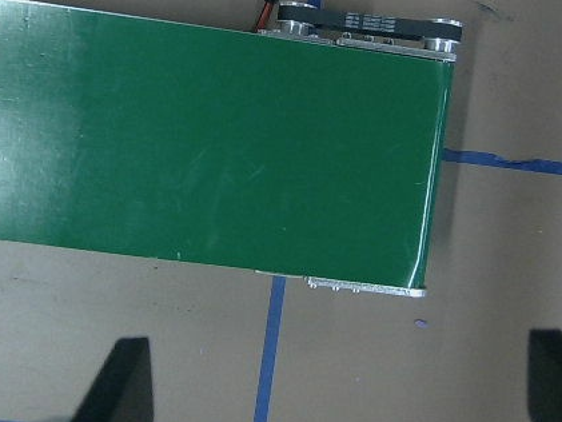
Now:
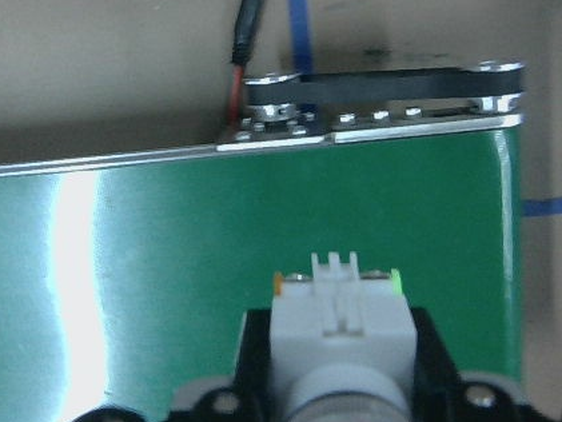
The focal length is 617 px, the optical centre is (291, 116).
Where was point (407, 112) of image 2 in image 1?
[385, 41]
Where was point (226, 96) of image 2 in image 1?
[255, 21]
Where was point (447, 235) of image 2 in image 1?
[395, 126]
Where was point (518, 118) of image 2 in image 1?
[454, 58]
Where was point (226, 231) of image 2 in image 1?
[248, 91]
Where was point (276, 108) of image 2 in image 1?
[296, 25]
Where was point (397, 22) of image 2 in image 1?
[381, 2]
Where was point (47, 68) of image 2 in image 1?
out of view
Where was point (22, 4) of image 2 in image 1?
out of view
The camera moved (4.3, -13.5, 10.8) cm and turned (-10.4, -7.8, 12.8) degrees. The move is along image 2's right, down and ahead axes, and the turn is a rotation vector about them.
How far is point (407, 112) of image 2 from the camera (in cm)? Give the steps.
In image 1: (385, 41)
Lens distortion: small
Corrected for the turn = (385, 41) rotated by (10.4, 7.8, -12.8) degrees = (445, -110)
Disparity in y = -110 - 112 = -222 px
Pixels from centre = -110 - 116 = -226 px
Depth = (focal length × move down - pixels from centre × move ahead) / disparity = (617 × (-13.5) - (-226) × 10.8) / (-222) = (-8329.5 - (-2440.8)) / (-222) = -5888.7 / (-222) = 26.5 cm
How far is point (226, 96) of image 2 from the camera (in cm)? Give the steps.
In image 1: (255, 21)
Lens distortion: small
Corrected for the turn = (255, 21) rotated by (10.4, 7.8, -12.8) degrees = (305, -96)
Disparity in y = -96 - 96 = -192 px
Pixels from centre = -96 - 116 = -212 px
Depth = (focal length × move down - pixels from centre × move ahead) / disparity = (617 × (-13.5) - (-212) × 10.8) / (-192) = (-8329.5 - (-2289.6)) / (-192) = -6039.9 / (-192) = 31.5 cm
